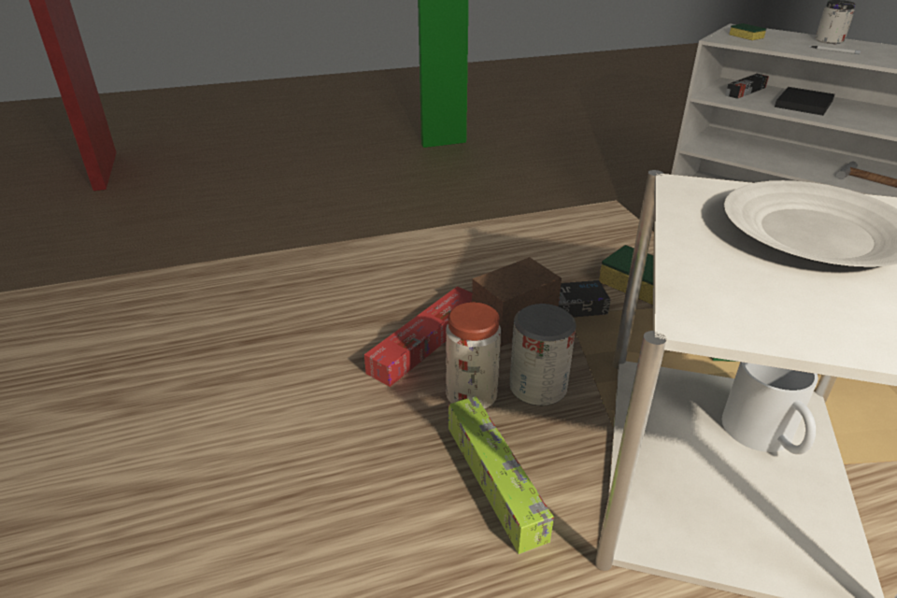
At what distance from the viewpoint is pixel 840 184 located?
1987 millimetres

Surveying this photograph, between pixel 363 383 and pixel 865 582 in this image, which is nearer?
pixel 865 582

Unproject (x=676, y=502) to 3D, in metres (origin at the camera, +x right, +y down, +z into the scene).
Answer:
(0.238, 0.213, 0.679)

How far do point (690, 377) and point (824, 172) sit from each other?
158.9cm

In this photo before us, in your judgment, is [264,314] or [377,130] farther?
[377,130]

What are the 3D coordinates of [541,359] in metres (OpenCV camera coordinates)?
(0.110, 0.071, 0.765)

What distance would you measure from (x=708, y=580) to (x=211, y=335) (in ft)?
2.295

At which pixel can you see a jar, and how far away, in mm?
(473, 353), 745 mm

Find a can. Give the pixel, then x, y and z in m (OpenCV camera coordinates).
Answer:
[541,353], at (0.109, 0.064, 0.760)

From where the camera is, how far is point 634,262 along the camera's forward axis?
0.775m

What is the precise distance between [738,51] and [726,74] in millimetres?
83

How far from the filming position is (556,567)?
2.062ft

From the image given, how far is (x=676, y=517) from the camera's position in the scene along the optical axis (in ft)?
2.176

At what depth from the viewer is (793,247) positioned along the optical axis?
574mm

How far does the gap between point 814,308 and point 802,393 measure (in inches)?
8.83

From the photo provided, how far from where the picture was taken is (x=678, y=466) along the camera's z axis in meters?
0.718

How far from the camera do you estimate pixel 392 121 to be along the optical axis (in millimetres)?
4034

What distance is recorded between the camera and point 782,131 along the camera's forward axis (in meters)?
2.271

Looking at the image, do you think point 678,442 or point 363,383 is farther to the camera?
point 363,383
